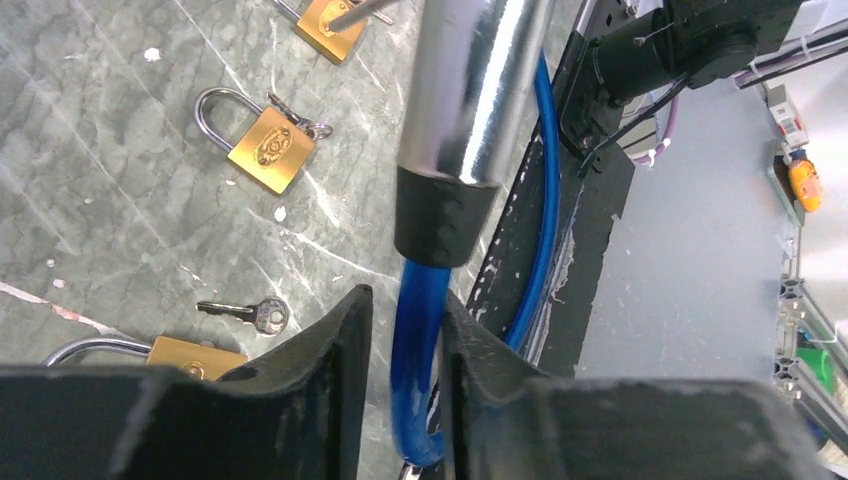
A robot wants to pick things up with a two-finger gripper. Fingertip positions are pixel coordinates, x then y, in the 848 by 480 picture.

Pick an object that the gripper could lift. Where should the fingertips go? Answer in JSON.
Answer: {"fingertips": [[213, 180], [280, 97]]}

